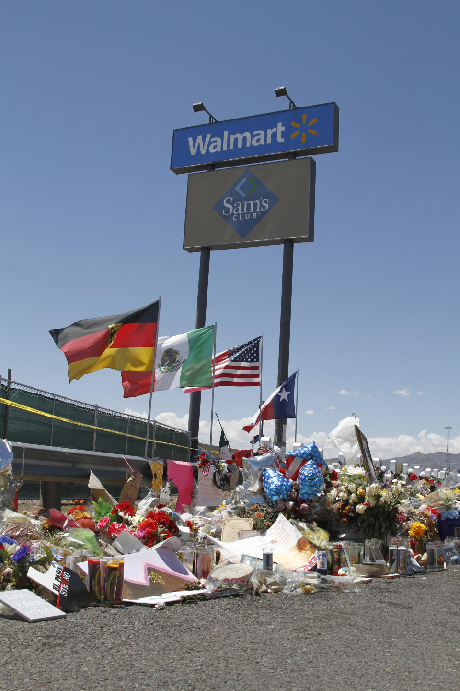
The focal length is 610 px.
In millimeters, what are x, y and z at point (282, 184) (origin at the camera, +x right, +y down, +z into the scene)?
(1616, -4938, 18719)

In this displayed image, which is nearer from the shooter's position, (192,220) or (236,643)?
(236,643)

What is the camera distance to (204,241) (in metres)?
19.3

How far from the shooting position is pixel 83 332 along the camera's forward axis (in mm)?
9875

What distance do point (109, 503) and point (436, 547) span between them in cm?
404

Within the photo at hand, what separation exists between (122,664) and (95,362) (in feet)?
22.9

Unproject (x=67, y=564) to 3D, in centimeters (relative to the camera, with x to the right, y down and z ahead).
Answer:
(-129, 174, 484)

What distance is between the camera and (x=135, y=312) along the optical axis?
411 inches

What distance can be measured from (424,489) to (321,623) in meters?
10.0

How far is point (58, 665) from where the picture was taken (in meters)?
3.13

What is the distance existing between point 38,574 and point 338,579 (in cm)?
281

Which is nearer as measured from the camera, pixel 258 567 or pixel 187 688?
pixel 187 688

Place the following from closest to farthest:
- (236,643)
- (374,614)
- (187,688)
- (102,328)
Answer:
(187,688) → (236,643) → (374,614) → (102,328)

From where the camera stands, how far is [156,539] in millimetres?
5797

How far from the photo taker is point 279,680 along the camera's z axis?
10.0 ft

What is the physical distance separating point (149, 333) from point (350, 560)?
214 inches

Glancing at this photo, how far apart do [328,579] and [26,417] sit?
6.89 metres

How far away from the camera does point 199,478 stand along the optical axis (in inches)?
418

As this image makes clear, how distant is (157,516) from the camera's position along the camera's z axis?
19.7ft

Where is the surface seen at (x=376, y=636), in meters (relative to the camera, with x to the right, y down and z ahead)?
(0.97, 1.92, 4.02)

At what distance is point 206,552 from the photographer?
561 centimetres

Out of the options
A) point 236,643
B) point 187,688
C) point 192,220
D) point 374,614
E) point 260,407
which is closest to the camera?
point 187,688

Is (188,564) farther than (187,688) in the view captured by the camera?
Yes
